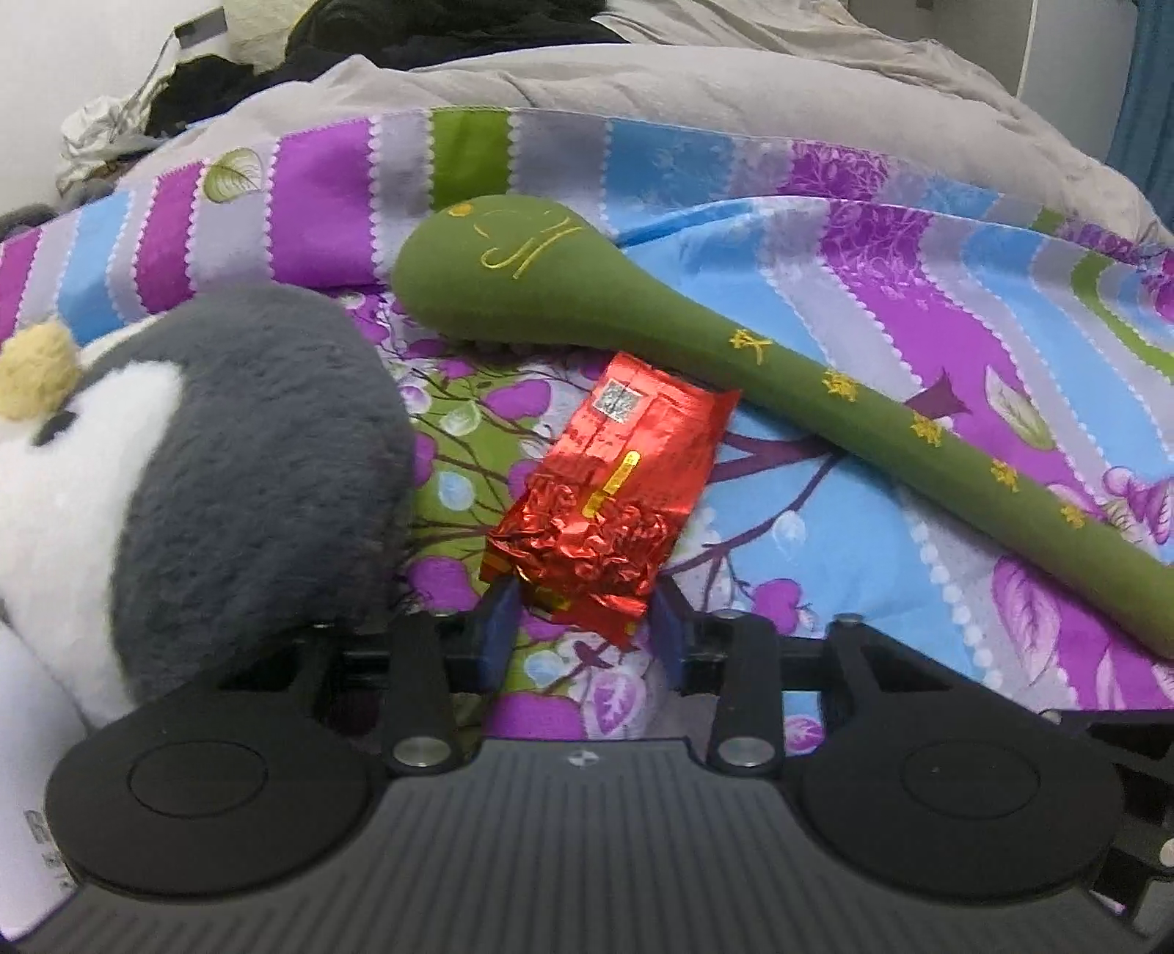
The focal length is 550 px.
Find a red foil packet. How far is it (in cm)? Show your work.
Position in the image: (613, 500)
Endpoints: (544, 457), (685, 525)
Size in pixels = √((685 - 544)² + (525 - 457)²) = 157 px
Actual size ≈ 4.7 cm
Depth = focal length · actual size / size in pixels = 550 · 4.7 / 157 = 16.5 cm
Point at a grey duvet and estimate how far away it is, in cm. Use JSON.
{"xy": [734, 96], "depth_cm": 28.7}
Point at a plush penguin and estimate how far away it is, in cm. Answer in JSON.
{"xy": [219, 470], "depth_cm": 9.3}
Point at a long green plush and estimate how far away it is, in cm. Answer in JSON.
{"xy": [734, 352], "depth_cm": 20.3}
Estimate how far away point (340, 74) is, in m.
0.297
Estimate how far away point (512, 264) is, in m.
0.222
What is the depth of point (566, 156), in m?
0.286
